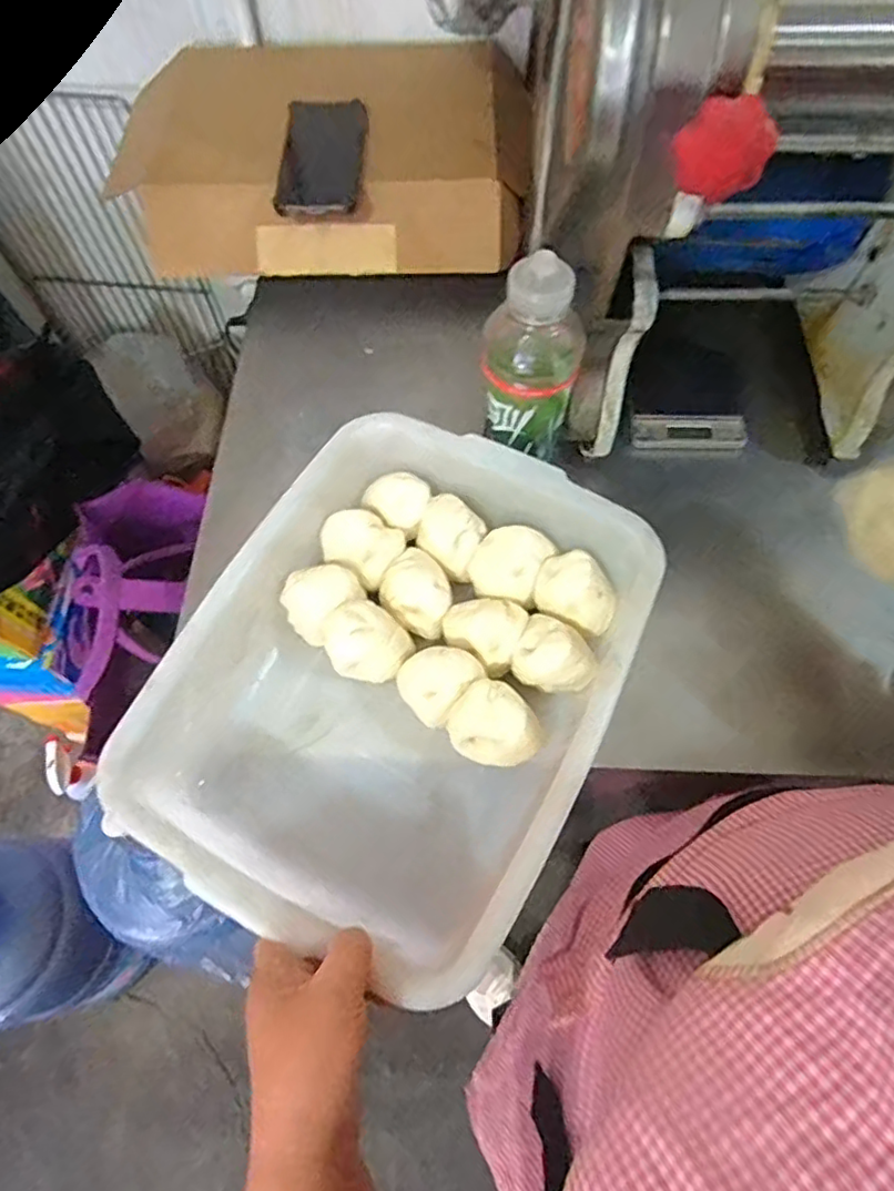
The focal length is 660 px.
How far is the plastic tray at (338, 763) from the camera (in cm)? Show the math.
Opposite edges: (506, 446), (254, 934)
True size ≈ 39.9 cm
Size in pixels = sqrt((506 - 254)^2 + (934 - 446)^2) = 549 px
Depth = focal length * true size / size in pixels = 660 * 39.9 / 549 = 48.0 cm
